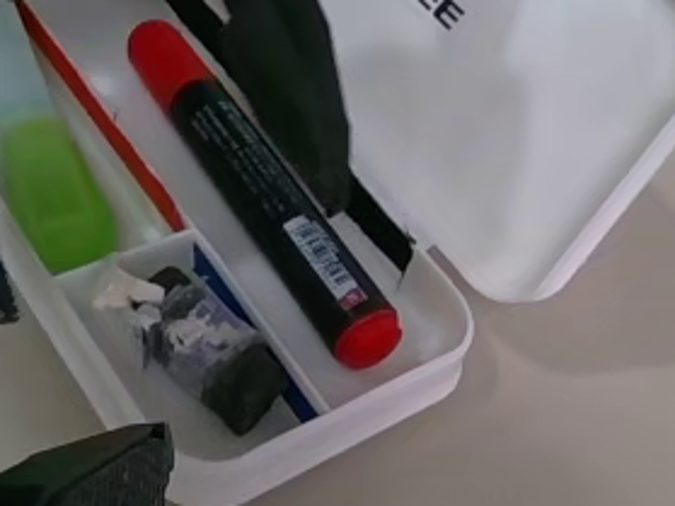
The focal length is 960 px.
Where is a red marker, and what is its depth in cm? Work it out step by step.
Location: (325, 277)
Endpoints: (234, 212), (289, 172)
Size in the image = √((289 - 234)² + (212 - 172)²) = 68 px
Physical size ≈ 1.7 cm
Depth = focal length · physical size / size in the image = 960 · 1.7 / 68 = 24.0 cm
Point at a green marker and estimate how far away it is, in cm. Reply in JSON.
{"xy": [61, 211], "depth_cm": 22.3}
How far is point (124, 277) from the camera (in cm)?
22.6
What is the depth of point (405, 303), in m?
0.254
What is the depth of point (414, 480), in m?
0.242
